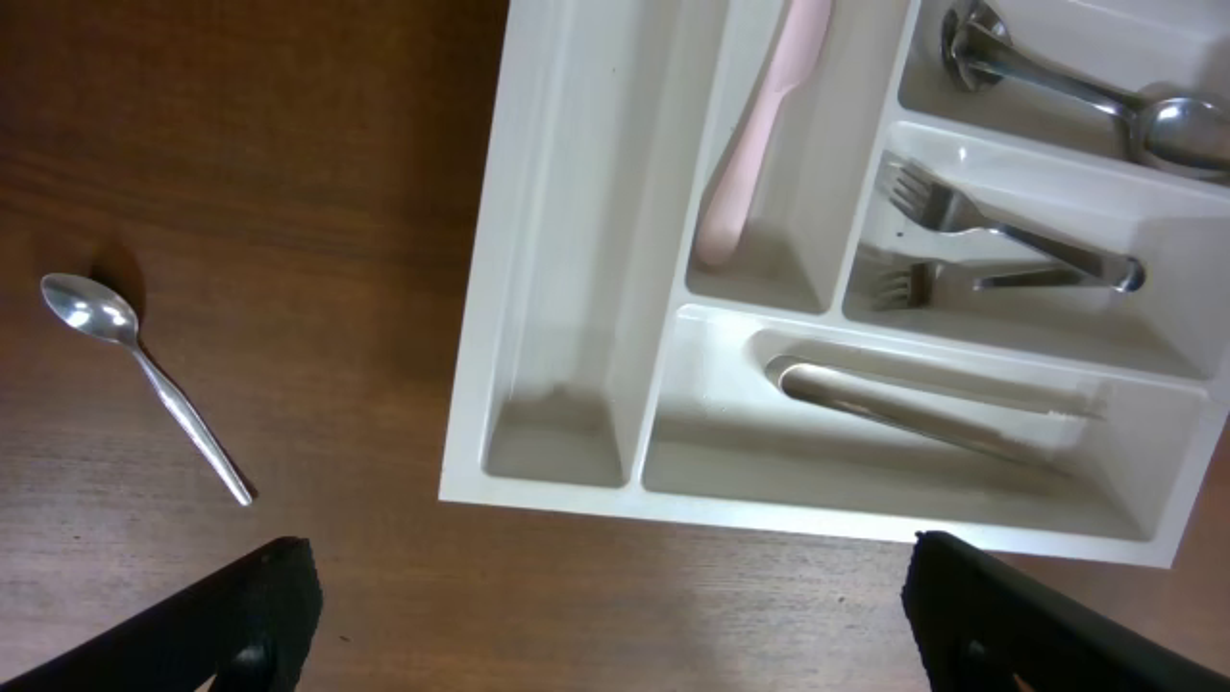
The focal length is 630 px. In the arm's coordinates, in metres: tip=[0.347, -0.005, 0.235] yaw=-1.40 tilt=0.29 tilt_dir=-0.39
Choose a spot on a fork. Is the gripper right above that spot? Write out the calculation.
Fork: pixel (925, 198)
Where the gripper would land: (543, 315)
Gap right in the image ~ 0.211 m
Gap up in the image ~ 0.063 m
Image right, in the arm's axes = (cos(yaw), sin(yaw)) = (cos(-1.40), sin(-1.40)) = (0.170, -0.985)
Image up, in the arm's axes = (-sin(yaw), cos(yaw)) = (0.985, 0.170)
Move = gap right * image right + gap up * image up = 0.211 * (0.170, -0.985) + 0.063 * (0.985, 0.170) = (0.098, -0.197) m
New position = tip + move = (0.347, -0.005) + (0.098, -0.197) = (0.445, -0.202) m
Length of the move = sqrt(0.098**2 + (-0.197)**2) = 0.220 m
Lined up (within 0.02 m)? 0.220 >= 0.02, so no
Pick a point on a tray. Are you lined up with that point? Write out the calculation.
Tray: pixel (621, 420)
Where the gripper would land: (543, 315)
Gap right in the image ~ 0.039 m
Gap up in the image ~ -0.053 m
Image right, in the arm's axes = (cos(yaw), sin(yaw)) = (cos(-1.40), sin(-1.40)) = (0.170, -0.985)
Image up, in the arm's axes = (-sin(yaw), cos(yaw)) = (0.985, 0.170)
Move = gap right * image right + gap up * image up = 0.039 * (0.170, -0.985) + (-0.053) * (0.985, 0.170) = (-0.046, -0.047) m
New position = tip + move = (0.347, -0.005) + (-0.046, -0.047) = (0.301, -0.052) m
Length of the move = sqrt((-0.046)**2 + (-0.047)**2) = 0.066 m
Lined up (within 0.02 m)? 0.066 >= 0.02, so no
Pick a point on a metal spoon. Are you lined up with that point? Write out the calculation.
Metal spoon: pixel (1173, 127)
Where the gripper would land: (543, 315)
Gap right in the image ~ 0.348 m
Gap up in the image ~ 0.103 m
Image right, in the arm's axes = (cos(yaw), sin(yaw)) = (cos(-1.40), sin(-1.40)) = (0.170, -0.985)
Image up, in the arm's axes = (-sin(yaw), cos(yaw)) = (0.985, 0.170)
Move = gap right * image right + gap up * image up = 0.348 * (0.170, -0.985) + 0.103 * (0.985, 0.170) = (0.161, -0.325) m
New position = tip + move = (0.347, -0.005) + (0.161, -0.325) = (0.508, -0.330) m
Length of the move = sqrt(0.161**2 + (-0.325)**2) = 0.363 m
Lined up (within 0.02 m)? 0.363 >= 0.02, so no
